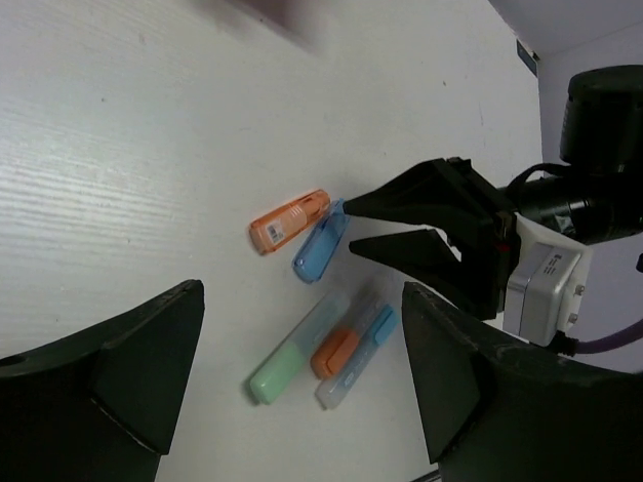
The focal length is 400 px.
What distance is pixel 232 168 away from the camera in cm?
29.8

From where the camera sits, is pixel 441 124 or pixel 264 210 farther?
pixel 441 124

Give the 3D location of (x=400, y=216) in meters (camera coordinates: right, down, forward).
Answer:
(0.058, -0.018, 0.296)

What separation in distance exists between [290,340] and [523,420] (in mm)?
259

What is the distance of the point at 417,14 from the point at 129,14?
0.38 metres

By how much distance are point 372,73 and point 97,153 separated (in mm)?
300

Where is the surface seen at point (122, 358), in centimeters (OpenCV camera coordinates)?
(-4.5, 2.6, 8.9)

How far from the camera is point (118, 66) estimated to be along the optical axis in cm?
24.6

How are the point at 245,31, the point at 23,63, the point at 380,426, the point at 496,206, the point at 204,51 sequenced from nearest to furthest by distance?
1. the point at 23,63
2. the point at 496,206
3. the point at 204,51
4. the point at 245,31
5. the point at 380,426

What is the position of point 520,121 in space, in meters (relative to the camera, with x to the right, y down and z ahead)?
(0.365, -0.219, 0.740)

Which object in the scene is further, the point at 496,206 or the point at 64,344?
the point at 496,206

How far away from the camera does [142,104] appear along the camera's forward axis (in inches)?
10.03

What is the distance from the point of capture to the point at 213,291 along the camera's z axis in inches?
10.98

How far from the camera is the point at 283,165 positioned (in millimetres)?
333

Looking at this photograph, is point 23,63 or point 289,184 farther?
point 289,184

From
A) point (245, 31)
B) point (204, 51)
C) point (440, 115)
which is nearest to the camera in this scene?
point (204, 51)

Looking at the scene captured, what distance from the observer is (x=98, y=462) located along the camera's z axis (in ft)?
0.26

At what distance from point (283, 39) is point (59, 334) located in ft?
0.92

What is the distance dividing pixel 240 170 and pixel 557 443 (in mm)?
276

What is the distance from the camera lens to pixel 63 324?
214 millimetres

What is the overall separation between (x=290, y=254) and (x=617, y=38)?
33.96 inches

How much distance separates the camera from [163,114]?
265 millimetres

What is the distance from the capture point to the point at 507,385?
0.07m
